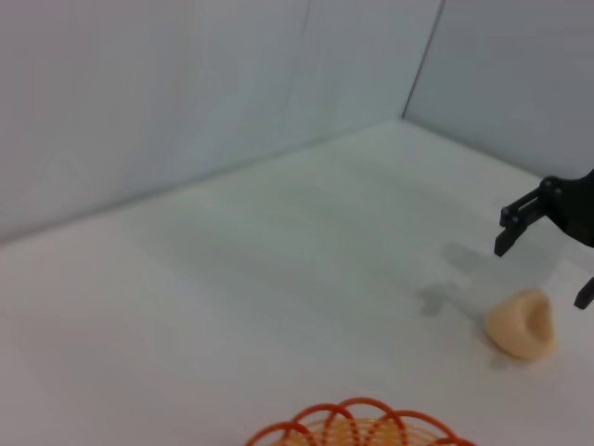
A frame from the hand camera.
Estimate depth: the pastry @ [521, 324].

Somewhere near 46.2 centimeters.

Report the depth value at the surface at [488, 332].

I'd estimate 48.8 centimeters.

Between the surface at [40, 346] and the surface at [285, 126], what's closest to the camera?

The surface at [40, 346] is closer to the camera.

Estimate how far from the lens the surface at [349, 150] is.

About 78.4 centimeters from the camera.

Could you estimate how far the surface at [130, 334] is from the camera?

The surface at [130, 334] sits about 38.4 centimeters away.

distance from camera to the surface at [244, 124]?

It's 60.8 centimeters away.

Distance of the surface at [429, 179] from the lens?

I'd estimate 77.1 centimeters.

